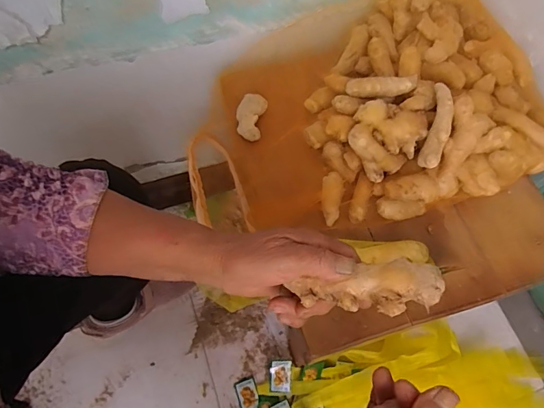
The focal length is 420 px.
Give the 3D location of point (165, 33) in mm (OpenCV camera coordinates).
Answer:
(-155, -249, 607)

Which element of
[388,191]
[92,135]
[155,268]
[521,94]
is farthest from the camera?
[92,135]

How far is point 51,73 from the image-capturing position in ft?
2.000

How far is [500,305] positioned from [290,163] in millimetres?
628

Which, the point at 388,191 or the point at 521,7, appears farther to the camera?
the point at 521,7

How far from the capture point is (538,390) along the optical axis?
821mm

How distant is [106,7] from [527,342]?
96.8 cm

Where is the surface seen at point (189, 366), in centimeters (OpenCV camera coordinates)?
(-16.4, 32.2, 82.4)

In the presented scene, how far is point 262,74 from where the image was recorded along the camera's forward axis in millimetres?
620

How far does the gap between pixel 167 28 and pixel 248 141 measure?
0.693 feet

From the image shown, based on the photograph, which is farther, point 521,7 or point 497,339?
point 497,339

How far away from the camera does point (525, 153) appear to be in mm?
505

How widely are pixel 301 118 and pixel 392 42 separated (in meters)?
0.200

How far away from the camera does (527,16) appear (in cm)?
59.2

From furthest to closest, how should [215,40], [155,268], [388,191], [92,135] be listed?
[92,135], [215,40], [388,191], [155,268]

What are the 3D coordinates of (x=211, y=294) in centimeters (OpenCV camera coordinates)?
(-13.0, 19.3, 89.3)

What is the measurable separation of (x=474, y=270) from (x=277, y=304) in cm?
27.5

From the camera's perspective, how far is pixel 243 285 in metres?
0.342

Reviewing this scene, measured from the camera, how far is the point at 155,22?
1.935ft

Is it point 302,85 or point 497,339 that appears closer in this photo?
point 302,85

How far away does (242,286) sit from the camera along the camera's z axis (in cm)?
34.3

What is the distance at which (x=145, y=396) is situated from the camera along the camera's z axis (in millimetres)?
801

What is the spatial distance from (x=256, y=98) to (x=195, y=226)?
0.863 ft
